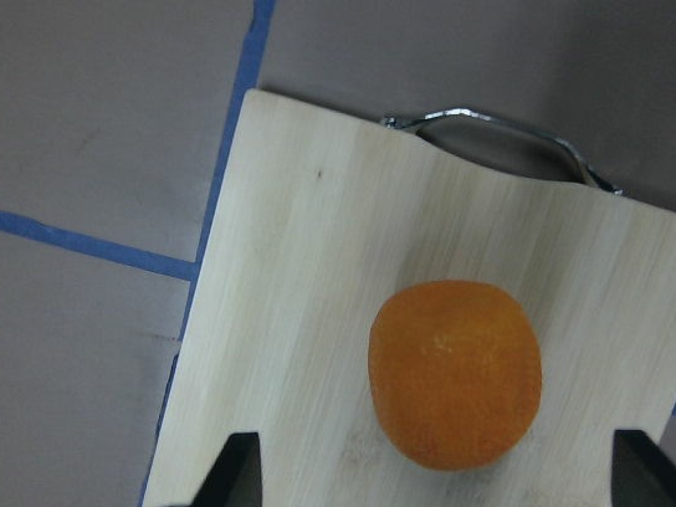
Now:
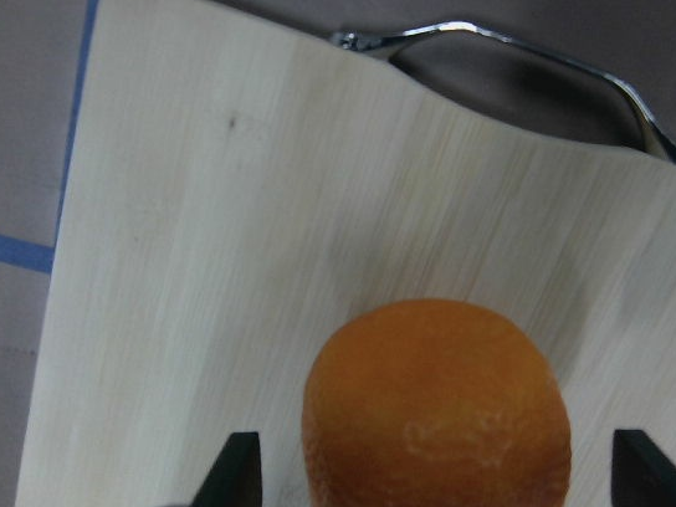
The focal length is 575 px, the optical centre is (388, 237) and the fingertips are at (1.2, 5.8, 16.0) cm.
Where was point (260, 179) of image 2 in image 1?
[336, 208]
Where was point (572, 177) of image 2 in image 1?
[536, 201]
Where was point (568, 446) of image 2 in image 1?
[538, 361]
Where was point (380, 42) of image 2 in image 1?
[410, 123]
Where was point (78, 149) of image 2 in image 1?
[221, 195]
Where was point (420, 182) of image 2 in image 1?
[438, 207]
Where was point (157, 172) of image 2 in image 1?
[271, 207]
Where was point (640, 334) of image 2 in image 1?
[594, 307]
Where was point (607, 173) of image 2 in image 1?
[558, 198]
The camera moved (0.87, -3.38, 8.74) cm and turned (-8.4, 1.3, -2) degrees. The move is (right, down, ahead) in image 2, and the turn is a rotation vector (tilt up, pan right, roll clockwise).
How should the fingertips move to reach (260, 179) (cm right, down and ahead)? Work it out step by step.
Same point in image 1: (336, 208)
Lens distortion: small
Corrected for the turn = (336, 208) rotated by (8.4, -1.3, 2) degrees = (324, 120)
Parallax in x = 324 - 260 = 64 px
Pixels from centre = 324 - 388 = -64 px
Depth = (focal length * move right - pixels from centre * move ahead) / parallax = (575 * 0.87 - (-64) * 8.74) / 64 = (500.25 - (-559.36)) / 64 = 1059.61 / 64 = 16.6 cm
Right of the camera = (x - centre x) * depth / focal length = (260 - 388) * 16.6 / 575 = -3.7 cm
Down from the camera = (y - centre y) * depth / focal length = (179 - 237) * 16.6 / 575 = -1.7 cm
Offset = (right, down, depth) - fingertips = (-3.7, -1.7, 16.6) - (1.2, 5.8, 16.0) = (-4.9, -7.5, 0.6) cm
Between the fingers? no
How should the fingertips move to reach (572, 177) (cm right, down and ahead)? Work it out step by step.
Same point in image 1: (536, 201)
Lens distortion: small
Corrected for the turn = (536, 201) rotated by (8.4, -1.3, 2) degrees = (528, 121)
Parallax in y = 121 - 177 = -56 px
Pixels from centre = 121 - 237 = -116 px
Depth = (focal length * move down - pixels from centre * move ahead) / parallax = (575 * (-3.38) - (-116) * 8.74) / (-56) = (-1943.5 - (-1013.84)) / (-56) = -929.66 / (-56) = 16.6 cm
Right of the camera = (x - centre x) * depth / focal length = (572 - 388) * 16.6 / 575 = 5.3 cm
Down from the camera = (y - centre y) * depth / focal length = (177 - 237) * 16.6 / 575 = -1.7 cm
Offset = (right, down, depth) - fingertips = (5.3, -1.7, 16.6) - (1.2, 5.8, 16.0) = (4.1, -7.5, 0.6) cm
Between the fingers? no
